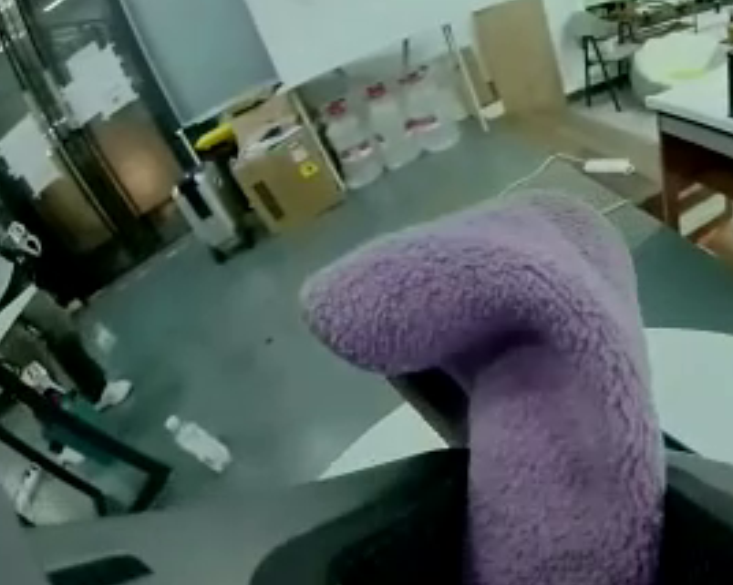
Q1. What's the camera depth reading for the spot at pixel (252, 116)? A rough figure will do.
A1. around 270 cm

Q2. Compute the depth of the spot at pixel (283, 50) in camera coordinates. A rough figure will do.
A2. around 277 cm

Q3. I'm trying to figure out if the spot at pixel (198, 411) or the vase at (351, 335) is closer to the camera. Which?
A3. no vase in view

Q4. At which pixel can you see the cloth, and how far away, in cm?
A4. (526, 422), 8 cm

